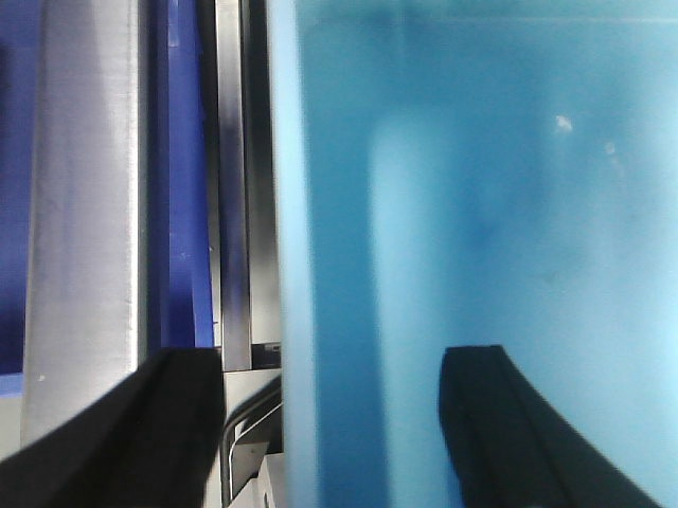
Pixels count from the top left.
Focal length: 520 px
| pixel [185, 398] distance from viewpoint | 9.2 centimeters |
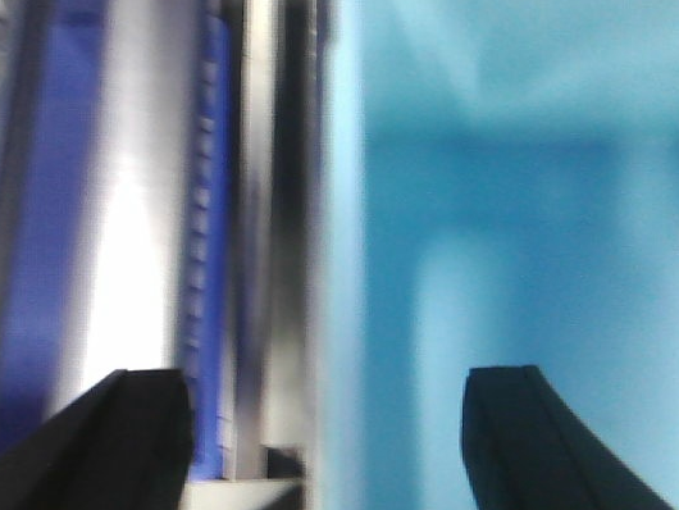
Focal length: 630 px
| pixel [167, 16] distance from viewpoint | 23.1 centimeters |
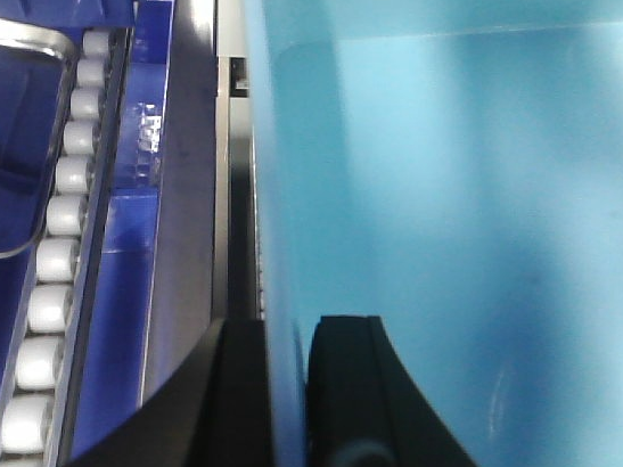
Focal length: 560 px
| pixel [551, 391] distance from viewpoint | 21.2 centimeters |
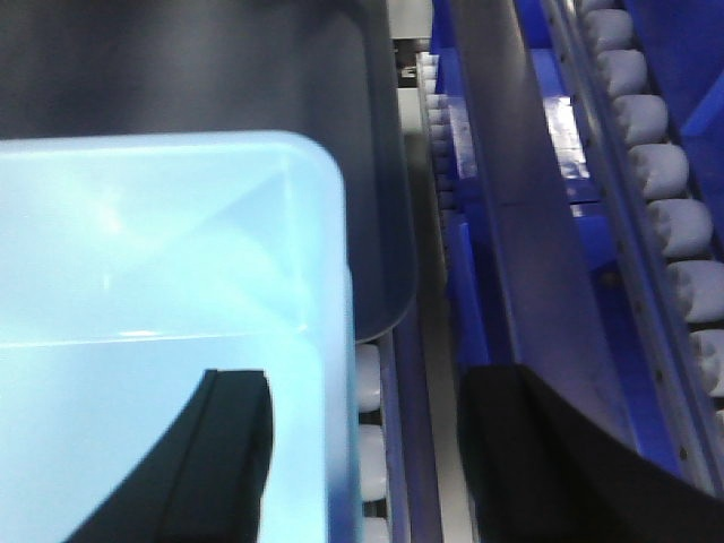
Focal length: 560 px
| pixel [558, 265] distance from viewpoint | 26.3 centimeters |
